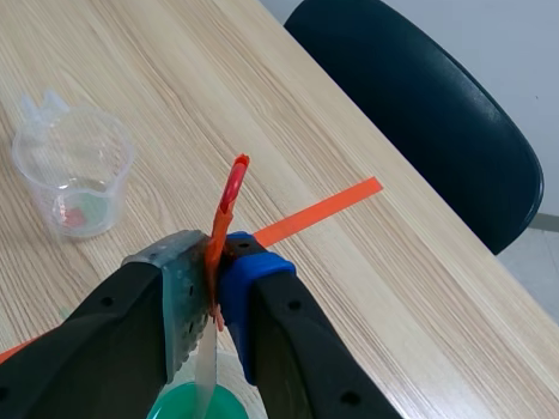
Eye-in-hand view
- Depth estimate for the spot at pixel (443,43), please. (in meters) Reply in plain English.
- Along the camera's viewing axis, the spot at pixel (443,43) is 1.049 meters out.
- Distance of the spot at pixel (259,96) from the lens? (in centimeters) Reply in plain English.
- Relative to the camera, the spot at pixel (259,96) sits at a depth of 59.5 centimeters.
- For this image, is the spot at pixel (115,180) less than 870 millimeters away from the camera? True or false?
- True
